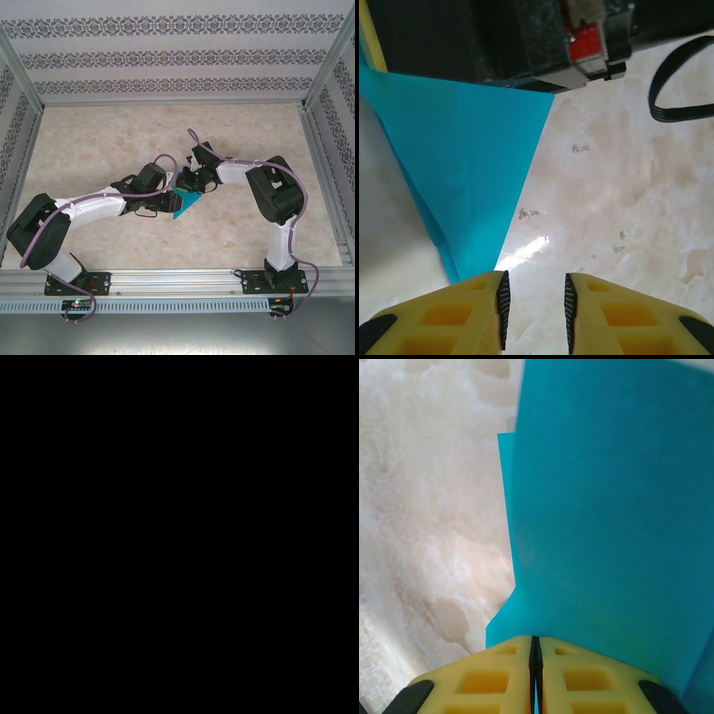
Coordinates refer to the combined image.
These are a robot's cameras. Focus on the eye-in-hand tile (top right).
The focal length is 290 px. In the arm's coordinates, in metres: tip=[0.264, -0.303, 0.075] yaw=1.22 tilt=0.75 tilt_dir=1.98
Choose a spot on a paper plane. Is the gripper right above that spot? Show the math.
Paper plane: at (465, 163)
Where the gripper would land: (469, 252)
Offset right in the image ≈ -0.002 m
Offset up in the image ≈ 0.044 m
Image right, in the arm's axes = (cos(yaw), sin(yaw)) = (cos(1.22), sin(1.22)) = (0.344, 0.939)
Image up, in the arm's axes = (-sin(yaw), cos(yaw)) = (-0.939, 0.344)
Move = offset right × image right + offset up × image up = -0.002 × (0.344, 0.939) + 0.044 × (-0.939, 0.344) = (-0.042, 0.013) m
Goal = tip + move = (0.264, -0.303) + (-0.042, 0.013) = (0.222, -0.290) m
Length of the move = √((-0.042)² + 0.013²) = 0.044 m
Lined up (within 0.02 m)? 0.044 ≥ 0.02, so no
